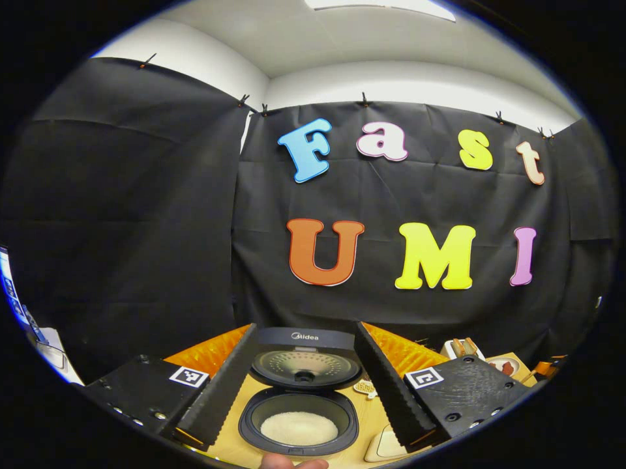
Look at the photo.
What is the depth value of pixel x=184, y=168? No need to be exact.
Answer:
66 cm
How much distance separates the camera from pixel x=378, y=247? No need to be exact.
Answer:
75 cm
What distance is pixel x=414, y=370 from the camera at? No need to be exact.
Answer:
7 cm
